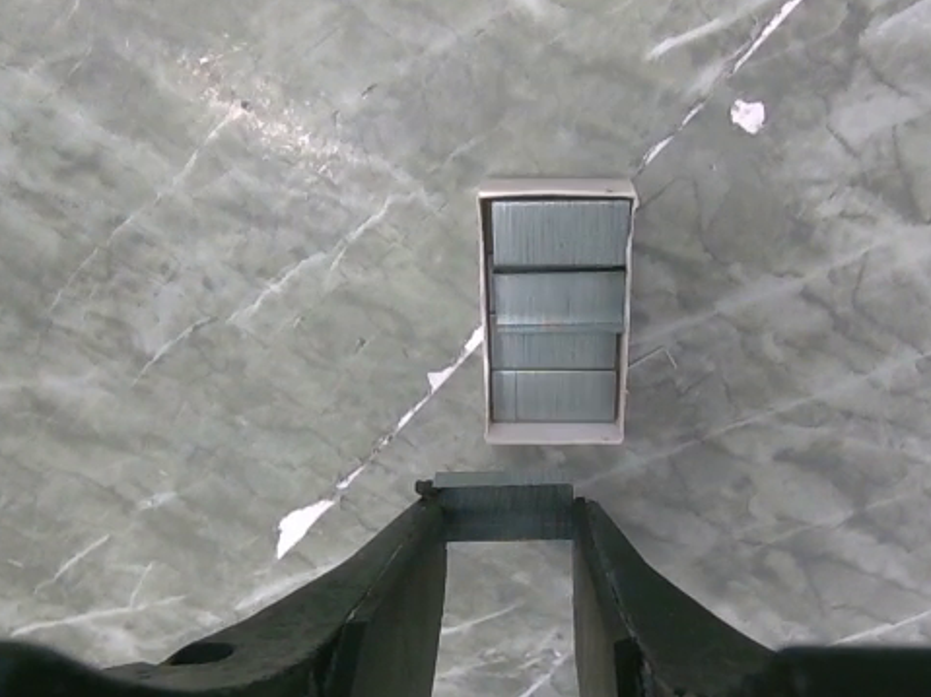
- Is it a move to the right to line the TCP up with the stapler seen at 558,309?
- Yes.
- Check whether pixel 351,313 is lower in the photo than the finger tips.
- No.
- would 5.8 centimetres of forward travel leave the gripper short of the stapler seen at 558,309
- No.
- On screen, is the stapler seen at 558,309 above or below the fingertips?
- Above.
